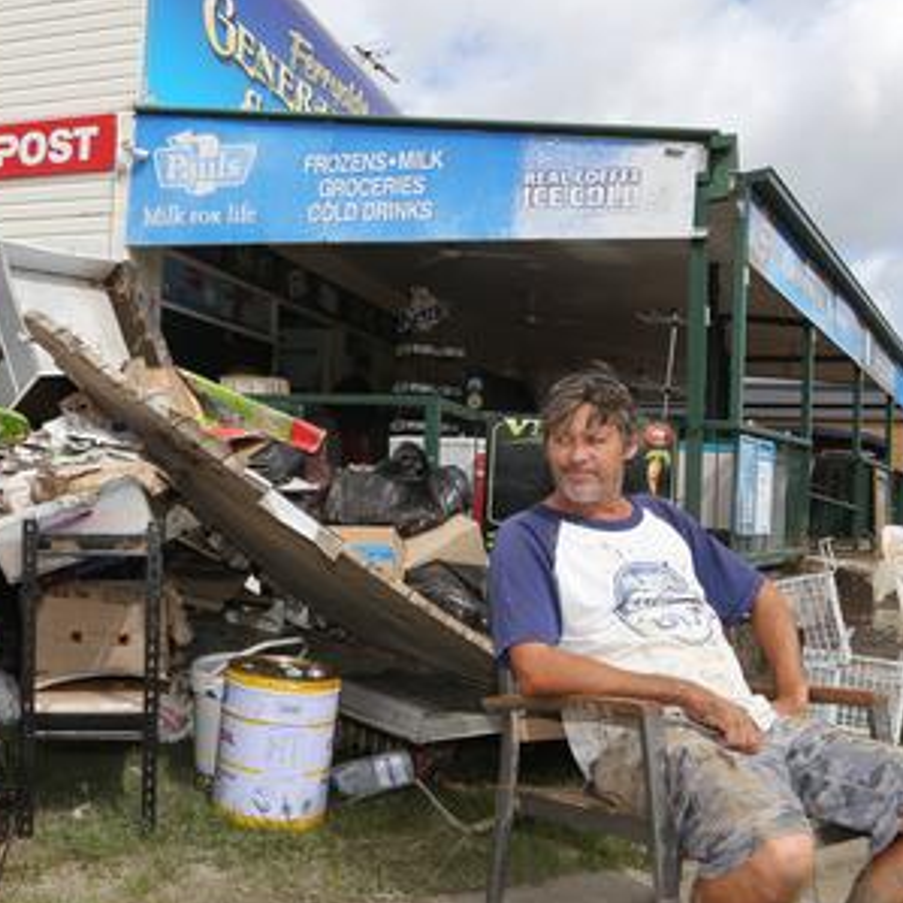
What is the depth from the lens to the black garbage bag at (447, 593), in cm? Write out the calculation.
Edges: (405, 577), (488, 626)
True size parallel to the image plane: about 40.2 cm
Size in the image = sqrt((488 - 405)^2 + (626 - 577)^2) = 96 px
Focal length: about 1160 px
Depth = focal length * true size / size in the image = 1160 * 40.2 / 96 = 485.8 cm
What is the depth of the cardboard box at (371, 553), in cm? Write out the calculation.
Edges: (326, 527), (403, 568)
True size parallel to the image plane: about 38.9 cm
Size in the image = sqrt((403 - 326)^2 + (568 - 527)^2) = 87 px
Depth = focal length * true size / size in the image = 1160 * 38.9 / 87 = 518.7 cm
